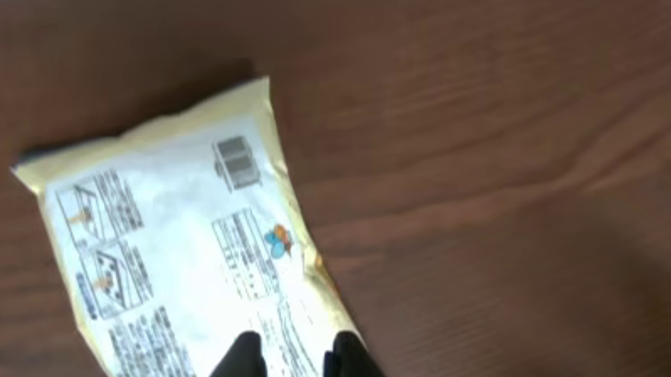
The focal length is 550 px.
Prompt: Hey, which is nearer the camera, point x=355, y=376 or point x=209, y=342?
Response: Point x=355, y=376.

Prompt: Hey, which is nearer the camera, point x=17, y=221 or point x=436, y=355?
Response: Point x=17, y=221.

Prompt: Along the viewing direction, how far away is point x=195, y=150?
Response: 26 centimeters.

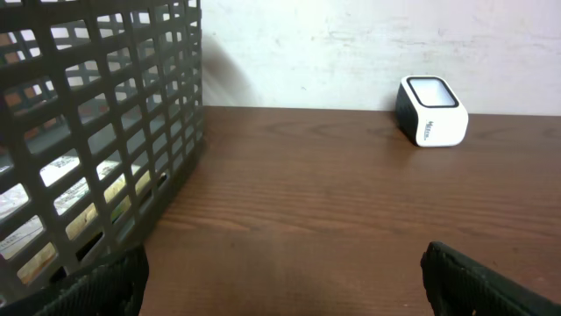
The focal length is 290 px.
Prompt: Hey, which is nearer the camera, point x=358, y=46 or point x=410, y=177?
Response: Point x=410, y=177.

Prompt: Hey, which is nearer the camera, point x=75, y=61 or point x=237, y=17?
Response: Point x=75, y=61.

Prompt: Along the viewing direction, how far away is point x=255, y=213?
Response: 34 centimeters.

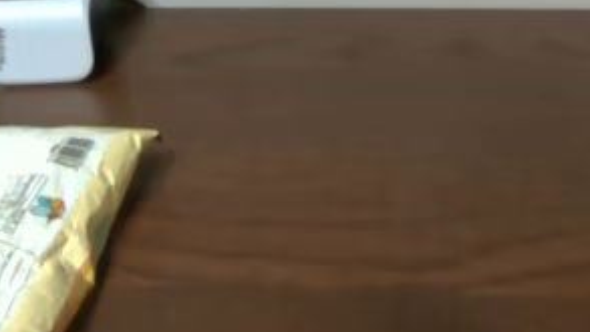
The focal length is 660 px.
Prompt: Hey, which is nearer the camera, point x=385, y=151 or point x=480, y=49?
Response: Point x=385, y=151.

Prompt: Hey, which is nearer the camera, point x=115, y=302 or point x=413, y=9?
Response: Point x=115, y=302.

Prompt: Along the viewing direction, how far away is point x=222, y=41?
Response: 54 centimeters.

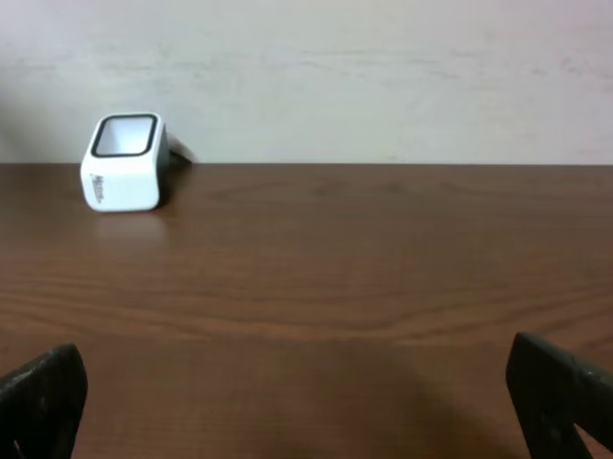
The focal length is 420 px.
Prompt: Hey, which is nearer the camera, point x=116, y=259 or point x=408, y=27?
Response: Point x=116, y=259.

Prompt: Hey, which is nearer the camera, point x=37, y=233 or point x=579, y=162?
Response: Point x=37, y=233.

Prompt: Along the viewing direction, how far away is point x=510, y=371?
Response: 10 centimeters.

